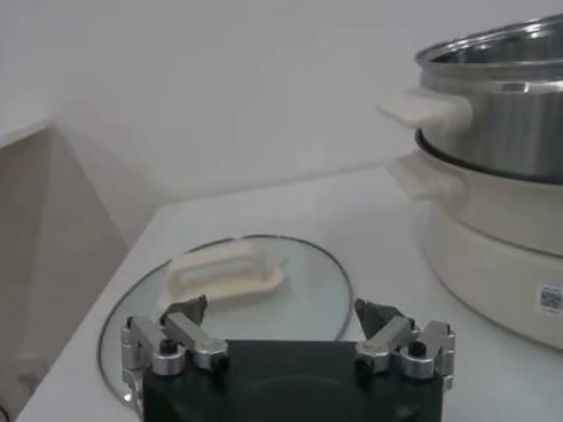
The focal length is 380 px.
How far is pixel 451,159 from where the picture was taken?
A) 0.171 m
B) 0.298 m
B
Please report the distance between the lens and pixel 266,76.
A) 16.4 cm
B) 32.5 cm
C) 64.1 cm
C
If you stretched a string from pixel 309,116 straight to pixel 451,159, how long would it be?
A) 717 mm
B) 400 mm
B
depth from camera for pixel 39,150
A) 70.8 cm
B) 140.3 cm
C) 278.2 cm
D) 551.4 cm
A
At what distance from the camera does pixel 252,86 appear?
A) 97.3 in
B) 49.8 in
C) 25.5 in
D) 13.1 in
C
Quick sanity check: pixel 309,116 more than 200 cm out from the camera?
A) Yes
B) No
B
